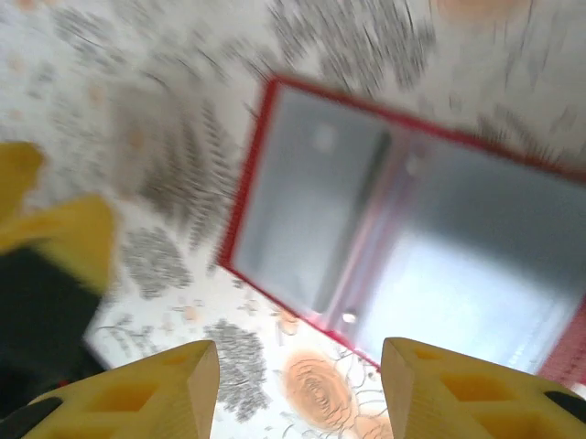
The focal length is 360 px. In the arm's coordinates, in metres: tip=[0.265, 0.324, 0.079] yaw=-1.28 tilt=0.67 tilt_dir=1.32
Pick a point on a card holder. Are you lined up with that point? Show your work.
Card holder: at (403, 229)
Going straight down, the gripper lands at: (392, 286)
Error right in the image: about 0.004 m
Error up in the image: about 0.025 m
Image right, in the arm's axes = (cos(yaw), sin(yaw)) = (cos(-1.28), sin(-1.28)) = (0.287, -0.958)
Image up, in the arm's axes = (-sin(yaw), cos(yaw)) = (0.958, 0.287)
Move = error right * image right + error up * image up = 0.004 * (0.287, -0.958) + 0.025 * (0.958, 0.287) = (0.025, 0.003) m
Goal = tip + move = (0.265, 0.324) + (0.025, 0.003) = (0.290, 0.327) m
Distance to move = sqrt(0.025^2 + 0.003^2) = 0.025 m
Lined up (within 0.02 m)? 0.025 >= 0.02, so no
